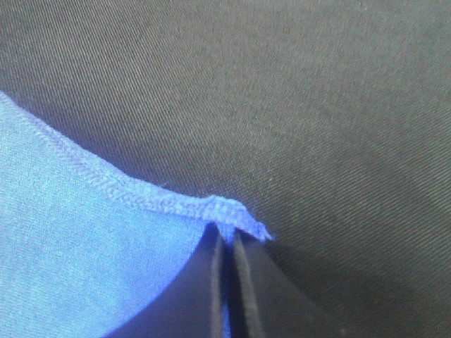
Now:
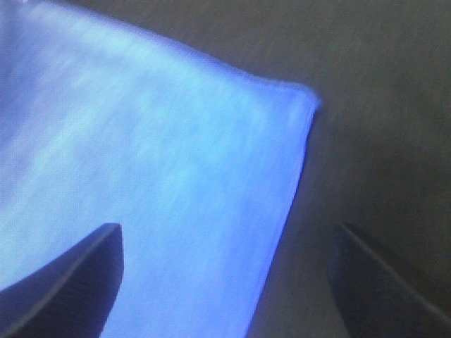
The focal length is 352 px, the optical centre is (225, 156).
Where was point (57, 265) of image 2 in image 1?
on the gripper
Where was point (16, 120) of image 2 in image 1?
out of view
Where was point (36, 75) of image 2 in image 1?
out of view
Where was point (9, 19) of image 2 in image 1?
out of view
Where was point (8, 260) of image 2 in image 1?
out of view
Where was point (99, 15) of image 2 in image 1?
out of view
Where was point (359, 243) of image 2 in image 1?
on the gripper
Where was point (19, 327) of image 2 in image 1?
on the gripper
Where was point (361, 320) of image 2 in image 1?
on the gripper
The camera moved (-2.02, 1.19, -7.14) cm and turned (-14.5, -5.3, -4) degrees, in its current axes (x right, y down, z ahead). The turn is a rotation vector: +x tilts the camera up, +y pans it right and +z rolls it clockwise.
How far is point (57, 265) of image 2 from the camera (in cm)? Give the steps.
In image 1: it moves with the camera, so can't triangulate
Depth ~ 8.9 cm
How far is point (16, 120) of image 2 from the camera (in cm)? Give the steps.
In image 1: out of view, so can't triangulate
Depth ~ 25.9 cm
